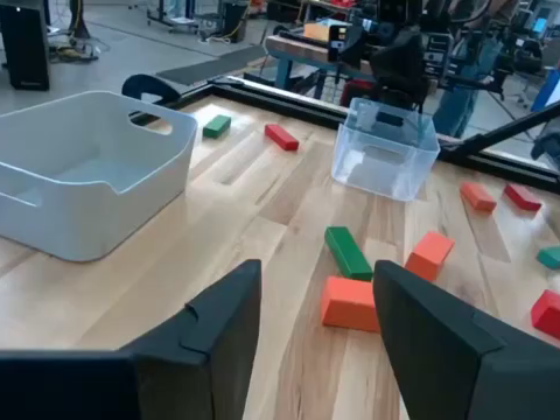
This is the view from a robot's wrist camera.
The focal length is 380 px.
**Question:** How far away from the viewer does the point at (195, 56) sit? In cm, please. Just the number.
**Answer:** 392.9

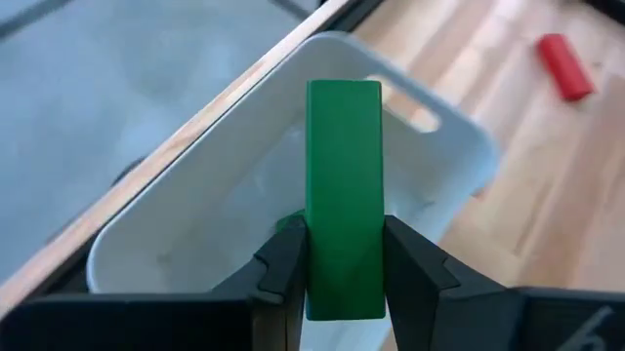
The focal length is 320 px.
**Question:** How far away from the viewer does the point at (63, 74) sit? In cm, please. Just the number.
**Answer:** 112.7

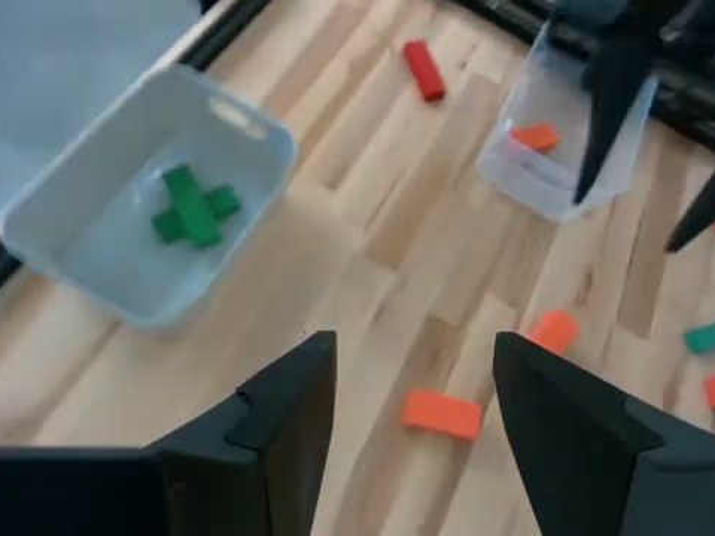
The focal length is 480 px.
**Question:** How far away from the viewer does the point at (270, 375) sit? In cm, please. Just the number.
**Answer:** 8.1

